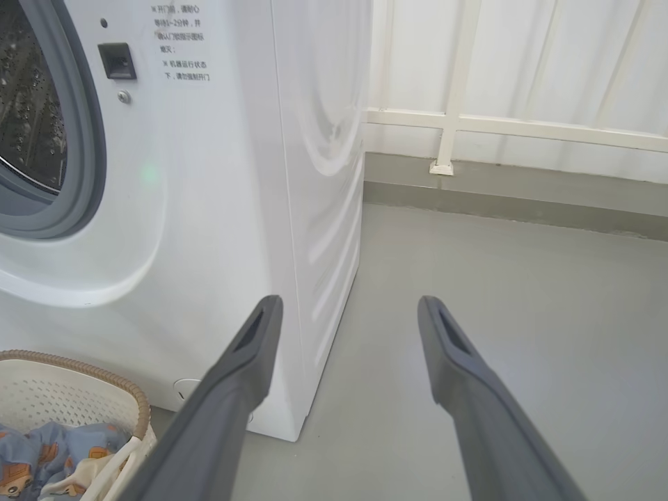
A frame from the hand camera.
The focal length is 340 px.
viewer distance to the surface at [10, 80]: 45.1 centimetres
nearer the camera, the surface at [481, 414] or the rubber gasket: The surface at [481, 414]
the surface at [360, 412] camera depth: 49.9 centimetres
